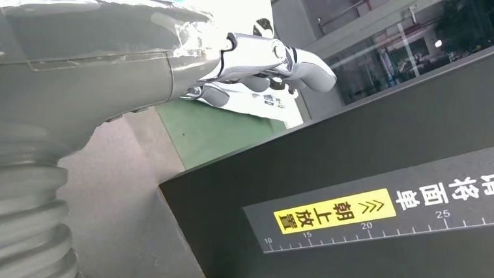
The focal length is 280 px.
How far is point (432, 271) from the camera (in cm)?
17.0
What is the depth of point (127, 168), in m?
0.241
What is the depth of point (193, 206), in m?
0.250
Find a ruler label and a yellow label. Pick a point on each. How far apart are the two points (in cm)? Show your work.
Ruler label: pixel (465, 190), depth ≈ 15.0 cm
Yellow label: pixel (363, 207), depth ≈ 17.8 cm
Offset in the image plane ≈ 4.6 cm
Depth offset = 17.8 − 15.0 = 2.8 cm
Total distance = √(offset in the image plane² + depth offset²) = √(4.6² + 2.8²) = 5.4 cm
